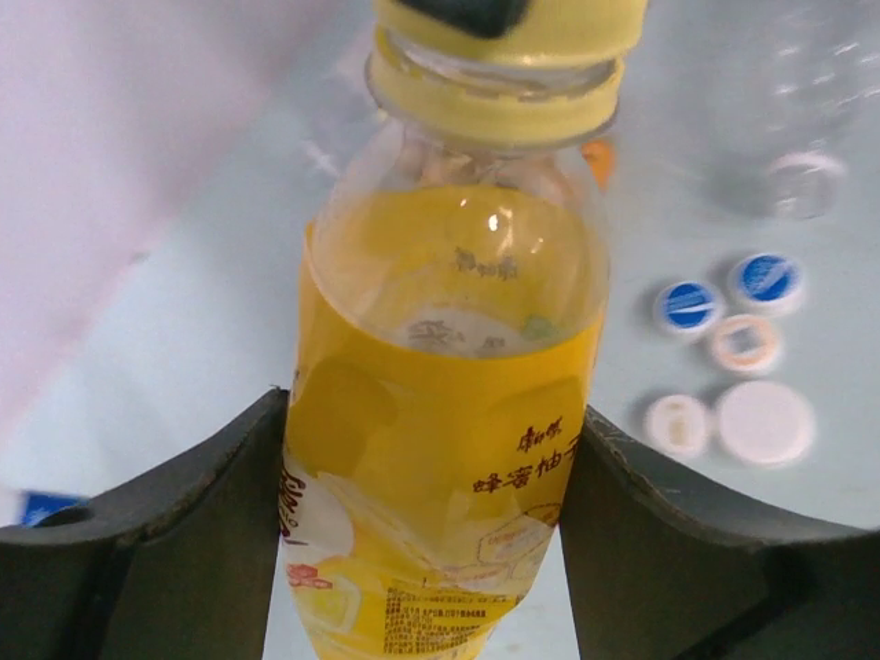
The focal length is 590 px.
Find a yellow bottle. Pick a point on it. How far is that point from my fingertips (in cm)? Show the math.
Where the fingertips would meet: at (427, 401), depth: about 14.9 cm
Yellow bottle: at (455, 268), depth: about 9.0 cm
Ahead = object depth - fingertip depth = 9.0 - 14.9 = -5.9 cm
Right of the fingertips: about 0.5 cm
Down from the fingertips: about -2.7 cm
Straight-line distance = sqrt(ahead^2 + right^2 + down^2) = sqrt((-5.9)^2 + 0.5^2 + (-2.7)^2) = 6.5 cm
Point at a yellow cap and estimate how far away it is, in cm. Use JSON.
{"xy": [475, 110], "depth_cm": 8.1}
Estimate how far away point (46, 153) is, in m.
0.548
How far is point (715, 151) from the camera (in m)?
0.334
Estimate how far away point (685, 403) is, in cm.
28.5
